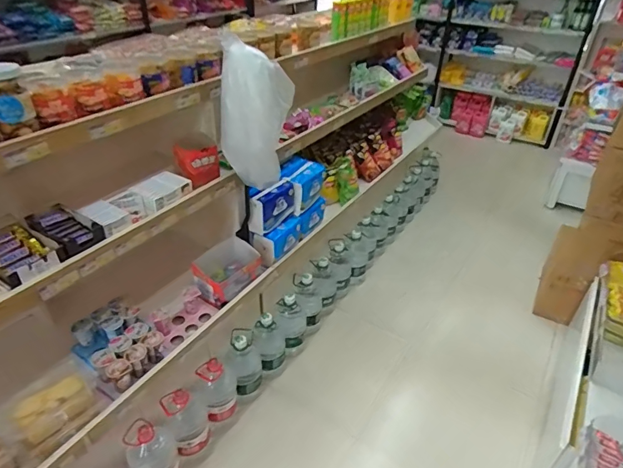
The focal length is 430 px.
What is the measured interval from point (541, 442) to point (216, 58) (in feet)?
6.253

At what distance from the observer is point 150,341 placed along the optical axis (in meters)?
1.334

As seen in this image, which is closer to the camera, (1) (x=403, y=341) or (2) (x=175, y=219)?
(2) (x=175, y=219)

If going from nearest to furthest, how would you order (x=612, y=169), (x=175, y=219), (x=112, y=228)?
(x=112, y=228) < (x=175, y=219) < (x=612, y=169)

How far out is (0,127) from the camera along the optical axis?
41.07 inches

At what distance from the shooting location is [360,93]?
7.678 ft

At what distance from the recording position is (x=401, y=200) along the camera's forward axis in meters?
2.804

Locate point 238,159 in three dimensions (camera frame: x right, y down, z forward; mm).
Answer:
(-244, -248, 1449)

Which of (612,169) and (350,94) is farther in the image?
(350,94)

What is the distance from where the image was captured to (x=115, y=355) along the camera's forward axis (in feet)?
4.255

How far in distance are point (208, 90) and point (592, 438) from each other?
1651mm

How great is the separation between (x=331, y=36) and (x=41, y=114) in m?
1.605

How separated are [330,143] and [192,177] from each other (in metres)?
1.166

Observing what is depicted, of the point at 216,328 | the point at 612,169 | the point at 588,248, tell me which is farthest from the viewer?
the point at 588,248

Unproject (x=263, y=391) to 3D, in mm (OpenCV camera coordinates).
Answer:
(-210, 687, 1896)

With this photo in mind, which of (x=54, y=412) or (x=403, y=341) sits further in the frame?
(x=403, y=341)

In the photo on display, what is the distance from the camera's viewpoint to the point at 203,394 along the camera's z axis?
1695mm

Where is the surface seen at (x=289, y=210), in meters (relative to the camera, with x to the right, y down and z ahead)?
(-0.094, -0.099, 1.812)

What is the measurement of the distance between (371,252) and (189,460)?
57.26 inches

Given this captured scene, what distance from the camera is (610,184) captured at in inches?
72.17

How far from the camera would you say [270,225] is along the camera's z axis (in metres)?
1.763

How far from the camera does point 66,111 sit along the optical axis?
3.861ft

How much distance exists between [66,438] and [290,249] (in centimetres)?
102.1
